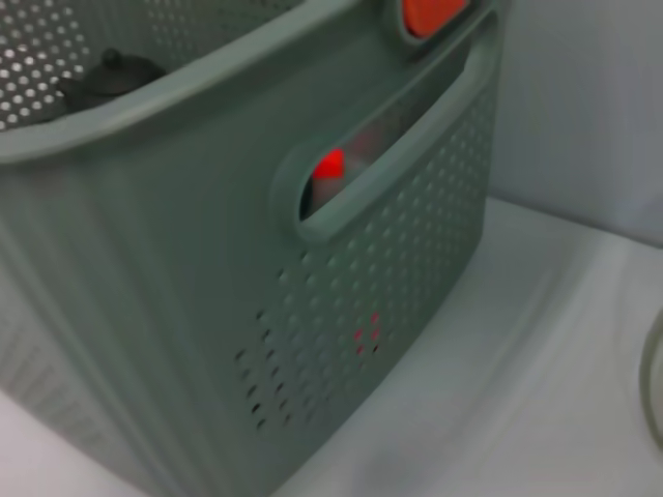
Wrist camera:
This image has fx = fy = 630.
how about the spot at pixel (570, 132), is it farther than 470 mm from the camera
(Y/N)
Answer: N.
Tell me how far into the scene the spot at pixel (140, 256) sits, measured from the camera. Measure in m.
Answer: 0.150 m.
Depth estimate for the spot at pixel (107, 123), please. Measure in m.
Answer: 0.130 m.
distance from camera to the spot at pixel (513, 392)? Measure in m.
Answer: 0.283 m.
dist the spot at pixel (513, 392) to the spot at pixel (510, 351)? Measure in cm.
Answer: 2.3 cm.
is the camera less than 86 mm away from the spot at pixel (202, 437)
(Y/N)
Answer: N.
